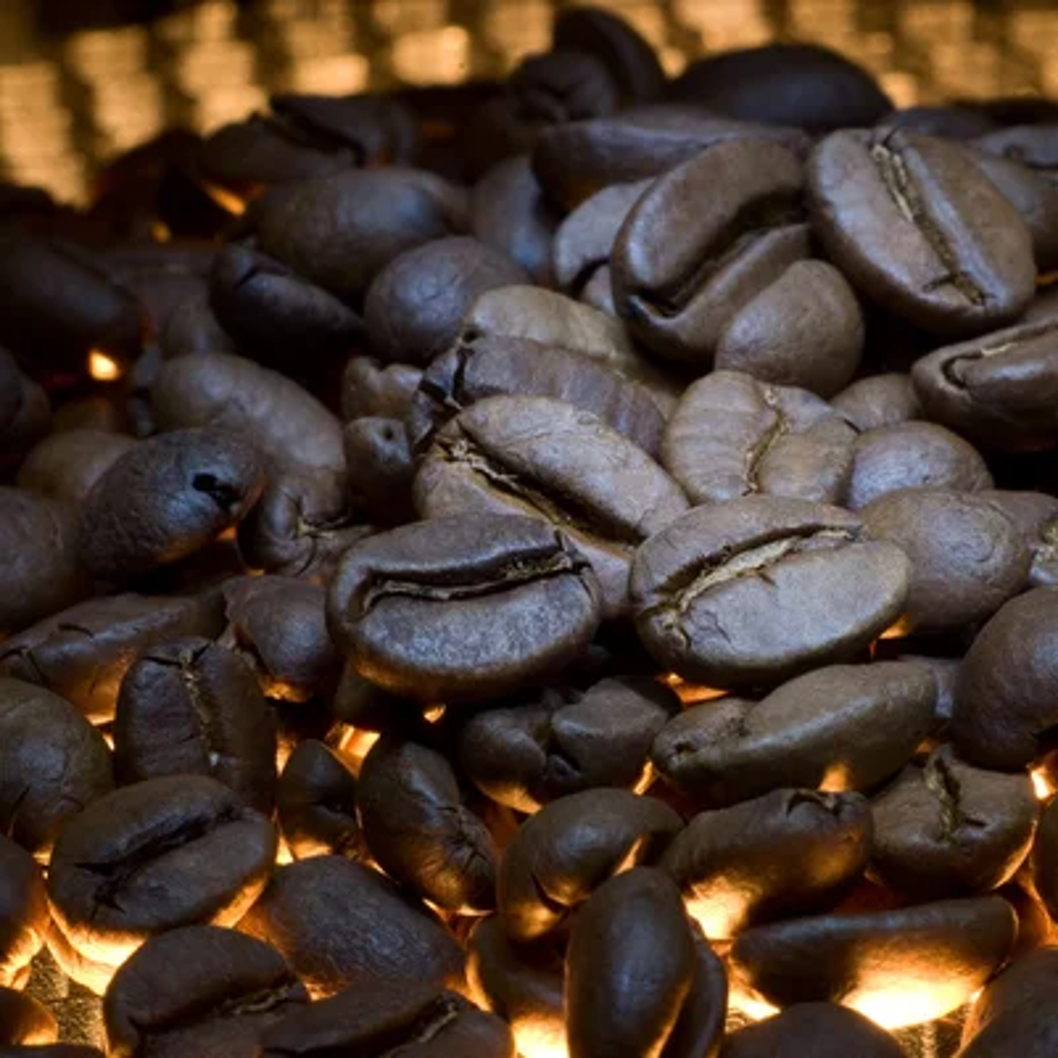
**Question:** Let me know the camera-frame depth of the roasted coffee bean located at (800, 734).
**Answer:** 112 millimeters

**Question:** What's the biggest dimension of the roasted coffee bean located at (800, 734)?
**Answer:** 12 millimeters

